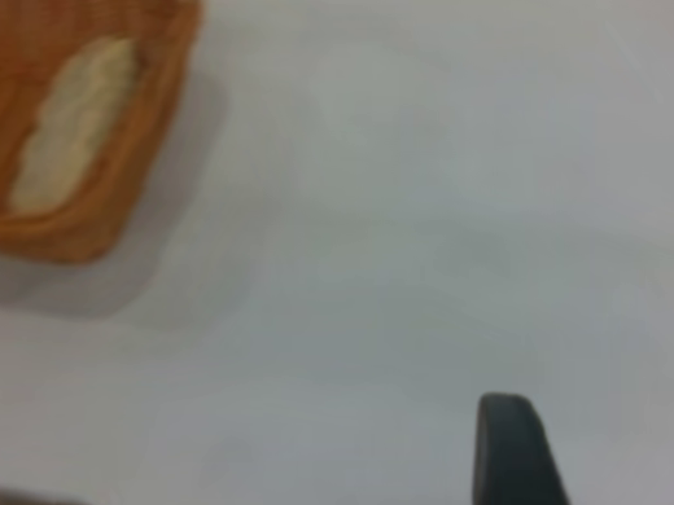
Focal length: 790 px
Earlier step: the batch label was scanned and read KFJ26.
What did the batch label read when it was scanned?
It read KFJ26
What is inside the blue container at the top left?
The container at the top left is orange-brown, not blue, and it holds a pale beige object.
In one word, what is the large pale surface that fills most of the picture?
Table
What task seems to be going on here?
Probably moving an item into or out of a container
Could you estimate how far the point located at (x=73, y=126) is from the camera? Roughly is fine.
Approximately 472 millimetres
